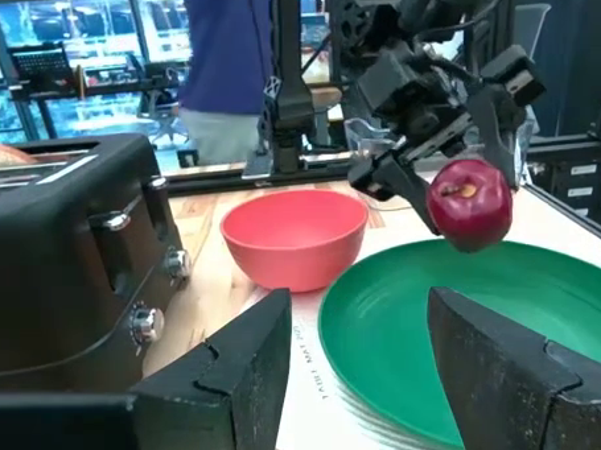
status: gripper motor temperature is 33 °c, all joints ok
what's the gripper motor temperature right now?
33 °c
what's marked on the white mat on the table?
it has some printed lettering on it.
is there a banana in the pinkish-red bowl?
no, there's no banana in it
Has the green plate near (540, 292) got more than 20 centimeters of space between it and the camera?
Yes
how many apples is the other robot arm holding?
it's holding one apple.
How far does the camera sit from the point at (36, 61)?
361.6 centimeters
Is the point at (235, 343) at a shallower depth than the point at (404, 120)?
Yes
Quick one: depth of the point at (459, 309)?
8.8 centimeters
